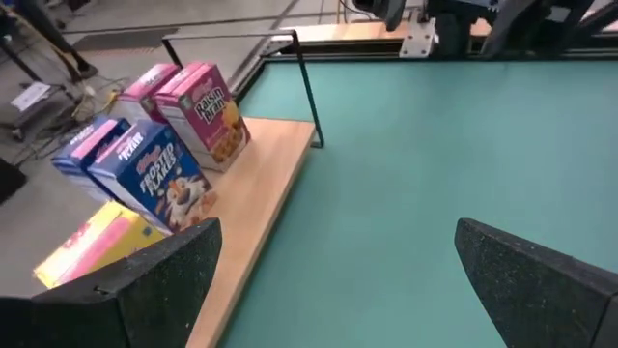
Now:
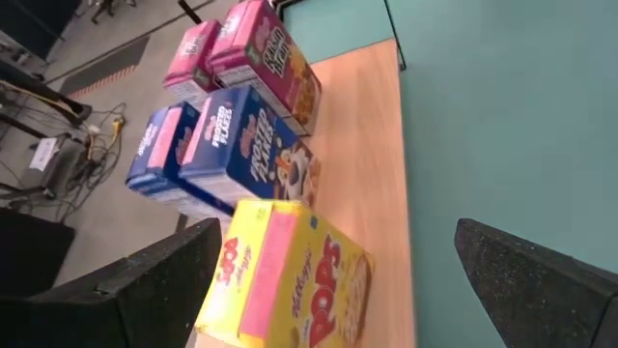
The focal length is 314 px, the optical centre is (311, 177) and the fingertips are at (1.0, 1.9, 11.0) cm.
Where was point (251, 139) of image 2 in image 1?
[150, 162]
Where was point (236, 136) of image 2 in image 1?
[136, 157]
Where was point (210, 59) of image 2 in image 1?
[156, 93]
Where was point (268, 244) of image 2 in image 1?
[105, 233]
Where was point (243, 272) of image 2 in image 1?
[81, 246]
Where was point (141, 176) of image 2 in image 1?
[64, 159]
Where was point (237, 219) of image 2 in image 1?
[98, 212]
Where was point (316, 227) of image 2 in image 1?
[148, 235]
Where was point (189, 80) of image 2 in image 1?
[137, 102]
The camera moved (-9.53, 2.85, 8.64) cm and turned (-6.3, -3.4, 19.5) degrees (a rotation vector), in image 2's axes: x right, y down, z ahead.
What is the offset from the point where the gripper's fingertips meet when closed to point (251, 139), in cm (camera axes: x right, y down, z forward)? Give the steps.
Same point in image 1: (150, 162)
Lens distortion: small
Without the rotation = (150, 162) rotated by (6.3, 3.4, -19.5) degrees = (171, 179)
Disparity in x = 171 - 251 = -80 px
Pixels from centre = 171 - 311 = -140 px
Depth = (focal length * move right - pixels from centre * move ahead) / disparity = (314 * (-9.53) - (-140) * 8.64) / (-80) = (-2992.42 - (-1209.6)) / (-80) = -1782.82 / (-80) = 22.3 cm
Right of the camera = (x - centre x) * depth / focal length = (251 - 311) * 22.3 / 314 = -4.3 cm
Down from the camera = (y - centre y) * depth / focal length = (139 - 177) * 22.3 / 314 = -2.7 cm
From the fingertips = (right, down, depth) - fingertips = (-4.3, -2.7, 22.3) - (1.0, 1.9, 11.0) = (-5.3, -4.6, 11.3) cm
Between the fingers? no
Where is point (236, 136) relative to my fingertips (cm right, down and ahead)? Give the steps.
Same point in image 1: (136, 157)
Lens distortion: small
Without the rotation = (136, 157) rotated by (6.3, 3.4, -19.5) degrees = (156, 179)
Disparity in x = 156 - 236 = -80 px
Pixels from centre = 156 - 311 = -155 px
Depth = (focal length * move right - pixels from centre * move ahead) / disparity = (314 * (-9.53) - (-155) * 8.64) / (-80) = (-2992.42 - (-1339.2)) / (-80) = -1653.22 / (-80) = 20.7 cm
Right of the camera = (x - centre x) * depth / focal length = (236 - 311) * 20.7 / 314 = -4.9 cm
Down from the camera = (y - centre y) * depth / focal length = (136 - 177) * 20.7 / 314 = -2.7 cm
From the fingertips = (right, down, depth) - fingertips = (-4.9, -2.7, 20.7) - (1.0, 1.9, 11.0) = (-5.9, -4.6, 9.7) cm
Between the fingers? no
